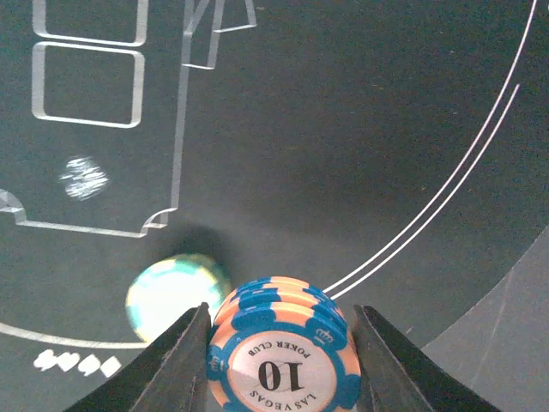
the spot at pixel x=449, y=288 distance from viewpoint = 16 cm.
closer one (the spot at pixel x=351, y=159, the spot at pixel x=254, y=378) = The spot at pixel x=254, y=378.
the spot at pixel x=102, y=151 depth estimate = 15 cm.
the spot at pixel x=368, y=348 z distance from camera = 8 cm.
